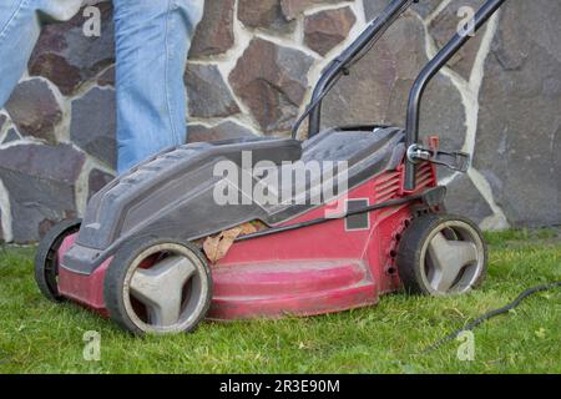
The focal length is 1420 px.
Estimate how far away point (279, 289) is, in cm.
226.4
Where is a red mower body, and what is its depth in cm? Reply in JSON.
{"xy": [294, 261], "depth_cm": 233.0}
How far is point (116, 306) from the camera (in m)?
2.115
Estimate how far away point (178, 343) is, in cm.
211.7
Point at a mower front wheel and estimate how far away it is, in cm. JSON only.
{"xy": [158, 287], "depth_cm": 214.4}
